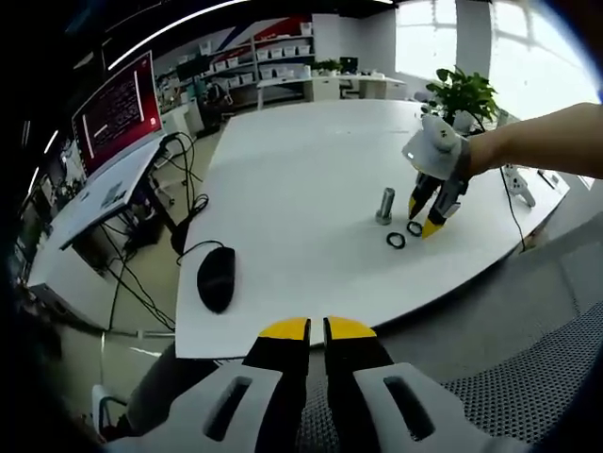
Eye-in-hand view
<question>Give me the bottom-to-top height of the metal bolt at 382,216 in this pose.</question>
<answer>Its top is 65 millimetres up.</answer>
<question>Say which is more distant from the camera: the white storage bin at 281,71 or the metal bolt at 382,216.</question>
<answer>It would be the white storage bin.</answer>
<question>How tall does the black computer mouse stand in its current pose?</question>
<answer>It stands 34 millimetres high.</answer>
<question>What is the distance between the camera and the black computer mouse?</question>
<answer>Close to 270 millimetres.</answer>
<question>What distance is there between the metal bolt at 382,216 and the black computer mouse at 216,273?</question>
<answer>Roughly 295 millimetres.</answer>
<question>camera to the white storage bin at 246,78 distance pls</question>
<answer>Its depth is about 3616 millimetres.</answer>
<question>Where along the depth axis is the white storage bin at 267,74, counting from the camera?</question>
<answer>It's 3619 millimetres away.</answer>
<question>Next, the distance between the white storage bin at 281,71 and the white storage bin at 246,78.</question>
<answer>Best guess: 860 millimetres.</answer>
